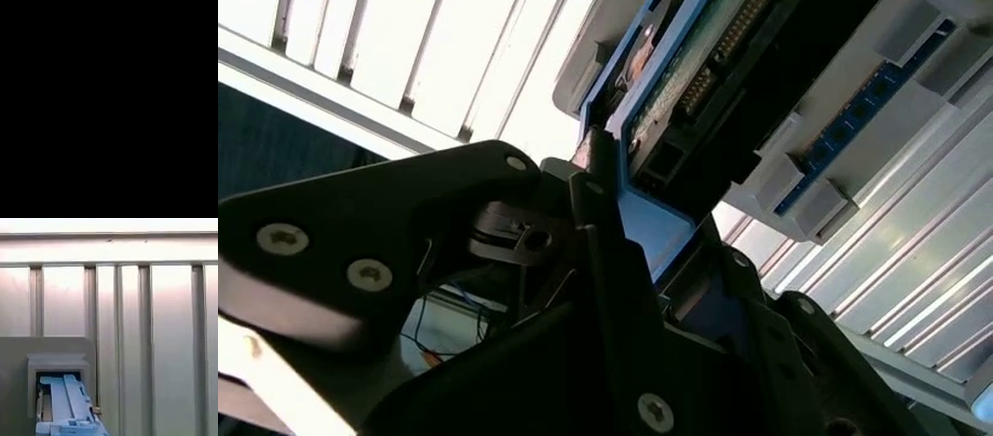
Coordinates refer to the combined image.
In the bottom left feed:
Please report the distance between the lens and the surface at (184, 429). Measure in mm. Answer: 330 mm, roughly.
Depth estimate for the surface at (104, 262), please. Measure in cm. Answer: It's 31.6 cm away.
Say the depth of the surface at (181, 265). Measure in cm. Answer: It's about 32.5 cm away.
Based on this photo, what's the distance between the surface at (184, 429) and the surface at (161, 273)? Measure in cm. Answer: Roughly 11.5 cm in a straight line.
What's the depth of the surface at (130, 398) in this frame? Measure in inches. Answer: It's roughly 12.7 in from the lens.
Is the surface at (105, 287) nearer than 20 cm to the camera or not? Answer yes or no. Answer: no
